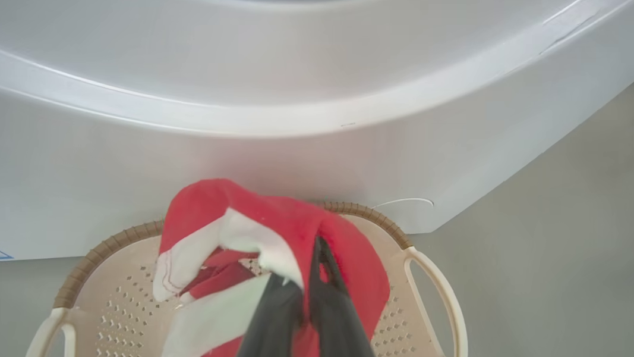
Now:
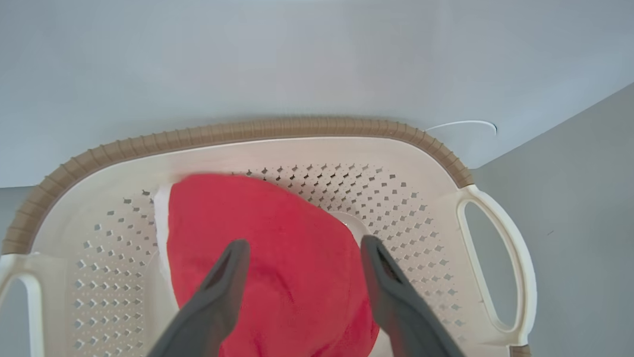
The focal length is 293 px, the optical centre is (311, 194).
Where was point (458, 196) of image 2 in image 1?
[403, 255]
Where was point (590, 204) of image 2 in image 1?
[543, 259]
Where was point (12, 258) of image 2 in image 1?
[61, 310]
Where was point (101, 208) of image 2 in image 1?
[124, 273]
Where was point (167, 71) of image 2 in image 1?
[187, 176]
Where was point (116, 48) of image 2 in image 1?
[157, 165]
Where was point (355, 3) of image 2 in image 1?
[308, 136]
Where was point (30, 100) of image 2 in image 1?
[89, 195]
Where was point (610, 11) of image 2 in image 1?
[479, 126]
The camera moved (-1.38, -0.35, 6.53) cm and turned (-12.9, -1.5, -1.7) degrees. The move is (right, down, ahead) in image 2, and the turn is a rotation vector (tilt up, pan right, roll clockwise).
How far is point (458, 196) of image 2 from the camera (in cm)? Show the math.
In image 1: (403, 255)
Lens distortion: small
Without the rotation = (403, 255) rotated by (12.9, 1.5, 1.7) degrees = (409, 191)
Disparity in x = 409 - 458 = -49 px
Pixels from centre = 409 - 311 = 98 px
Depth = (focal length * move right - pixels from centre * move ahead) / disparity = (293 * (-1.38) - 98 * 6.53) / (-49) = (-404.34 - 639.94) / (-49) = -1044.28 / (-49) = 21.3 cm
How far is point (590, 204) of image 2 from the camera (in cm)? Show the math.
In image 1: (543, 259)
Lens distortion: too large to triangulate
Estimated depth: about 41.3 cm
